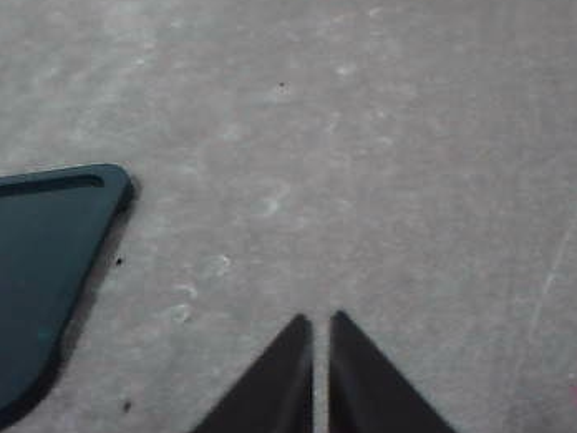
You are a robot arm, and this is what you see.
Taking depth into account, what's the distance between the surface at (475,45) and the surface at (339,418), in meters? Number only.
0.381
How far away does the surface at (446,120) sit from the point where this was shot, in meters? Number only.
0.385
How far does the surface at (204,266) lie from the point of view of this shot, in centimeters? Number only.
33.0
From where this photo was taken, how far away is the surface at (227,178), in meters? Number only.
0.381
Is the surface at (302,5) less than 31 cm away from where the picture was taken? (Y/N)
N
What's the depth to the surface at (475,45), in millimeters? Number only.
445
